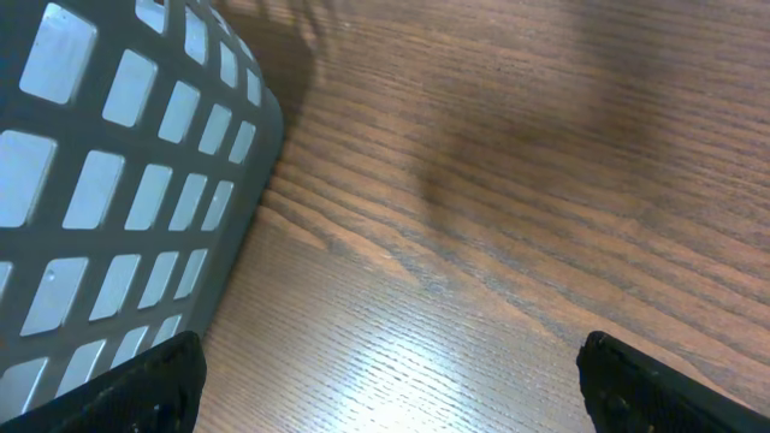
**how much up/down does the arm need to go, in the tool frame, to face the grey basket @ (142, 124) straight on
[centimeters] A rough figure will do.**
up 4

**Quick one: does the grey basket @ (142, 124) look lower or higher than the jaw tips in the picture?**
higher

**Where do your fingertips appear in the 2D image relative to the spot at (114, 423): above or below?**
above

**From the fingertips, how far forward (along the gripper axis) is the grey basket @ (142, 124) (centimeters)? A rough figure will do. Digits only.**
5

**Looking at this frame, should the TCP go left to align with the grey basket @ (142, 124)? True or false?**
true

